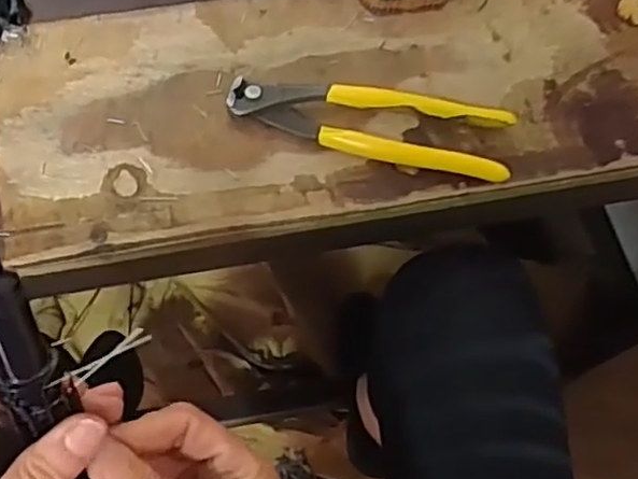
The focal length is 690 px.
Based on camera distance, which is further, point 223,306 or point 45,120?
point 223,306

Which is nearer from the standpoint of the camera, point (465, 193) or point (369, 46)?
point (465, 193)

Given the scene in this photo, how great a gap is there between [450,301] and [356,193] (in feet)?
0.31

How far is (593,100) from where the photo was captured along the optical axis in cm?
43.5

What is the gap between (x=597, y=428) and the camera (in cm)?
66.6

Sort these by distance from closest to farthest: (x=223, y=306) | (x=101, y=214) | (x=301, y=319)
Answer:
(x=101, y=214) → (x=301, y=319) → (x=223, y=306)

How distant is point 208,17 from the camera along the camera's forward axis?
452mm

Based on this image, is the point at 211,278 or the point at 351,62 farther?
the point at 211,278

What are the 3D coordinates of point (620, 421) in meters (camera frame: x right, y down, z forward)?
(0.267, 0.163, 0.647)

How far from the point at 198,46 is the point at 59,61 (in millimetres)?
90

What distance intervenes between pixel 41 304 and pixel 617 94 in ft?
2.95

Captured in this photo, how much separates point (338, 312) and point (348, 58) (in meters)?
0.47

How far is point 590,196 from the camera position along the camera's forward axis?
985mm

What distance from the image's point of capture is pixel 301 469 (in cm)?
101.0

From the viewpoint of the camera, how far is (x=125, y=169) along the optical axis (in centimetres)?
40.1

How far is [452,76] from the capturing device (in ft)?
1.46

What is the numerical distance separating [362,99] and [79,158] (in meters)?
0.17

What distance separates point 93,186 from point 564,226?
2.529 feet

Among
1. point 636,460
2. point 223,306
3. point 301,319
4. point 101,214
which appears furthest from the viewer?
point 223,306

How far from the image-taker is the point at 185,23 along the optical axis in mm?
449

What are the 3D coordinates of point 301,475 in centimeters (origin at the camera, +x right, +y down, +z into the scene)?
(-2.6, 34.5, 101.0)

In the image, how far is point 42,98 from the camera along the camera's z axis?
41.9cm

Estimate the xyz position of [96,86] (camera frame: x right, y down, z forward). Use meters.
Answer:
(-0.140, -0.097, 0.425)
